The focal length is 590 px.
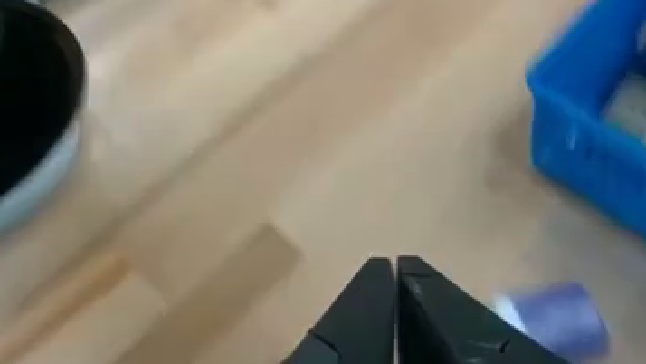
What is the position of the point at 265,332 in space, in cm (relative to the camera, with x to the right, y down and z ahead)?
(-2.3, 5.9, 23.3)

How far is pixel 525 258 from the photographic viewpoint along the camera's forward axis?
243 millimetres

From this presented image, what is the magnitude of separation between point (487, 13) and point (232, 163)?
15.8cm

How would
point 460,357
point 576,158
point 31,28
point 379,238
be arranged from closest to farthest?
1. point 460,357
2. point 31,28
3. point 576,158
4. point 379,238

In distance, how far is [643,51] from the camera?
284mm

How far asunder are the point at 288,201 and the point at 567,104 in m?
0.121

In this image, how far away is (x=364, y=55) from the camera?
0.298 meters

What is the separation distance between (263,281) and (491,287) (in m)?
0.093

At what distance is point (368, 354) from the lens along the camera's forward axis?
0.223 ft

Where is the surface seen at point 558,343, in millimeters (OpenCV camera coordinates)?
(82, 56, 201)

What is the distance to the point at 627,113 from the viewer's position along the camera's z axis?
0.266m

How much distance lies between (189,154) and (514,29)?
0.178 metres

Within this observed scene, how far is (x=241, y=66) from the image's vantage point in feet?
0.972

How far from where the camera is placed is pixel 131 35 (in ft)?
1.011

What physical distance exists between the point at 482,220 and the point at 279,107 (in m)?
0.109

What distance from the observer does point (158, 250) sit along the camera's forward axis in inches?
9.88

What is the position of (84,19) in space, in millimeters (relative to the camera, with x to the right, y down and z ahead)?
(-127, -87, 315)

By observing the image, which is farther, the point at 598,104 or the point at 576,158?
the point at 598,104

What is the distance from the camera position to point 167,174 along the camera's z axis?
26.8cm

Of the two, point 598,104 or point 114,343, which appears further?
point 598,104

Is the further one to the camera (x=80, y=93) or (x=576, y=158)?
(x=576, y=158)

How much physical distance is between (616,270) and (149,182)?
0.673 feet

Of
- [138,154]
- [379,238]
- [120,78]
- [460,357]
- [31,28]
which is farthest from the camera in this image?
[120,78]
